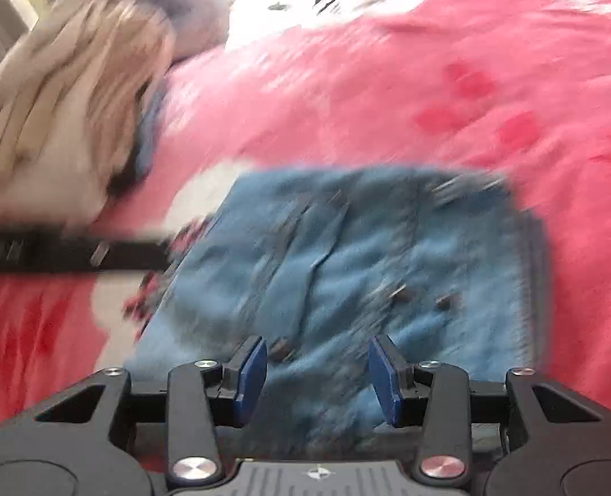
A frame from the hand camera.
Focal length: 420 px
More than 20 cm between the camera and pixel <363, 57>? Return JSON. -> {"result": true}
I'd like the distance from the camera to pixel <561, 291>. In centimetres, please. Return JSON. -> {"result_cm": 20.9}
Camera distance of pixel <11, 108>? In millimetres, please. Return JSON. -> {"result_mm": 327}
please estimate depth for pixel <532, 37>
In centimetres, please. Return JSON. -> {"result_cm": 39.4}
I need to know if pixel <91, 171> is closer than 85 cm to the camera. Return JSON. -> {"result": true}
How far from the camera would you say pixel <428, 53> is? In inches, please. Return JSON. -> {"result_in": 16.8}
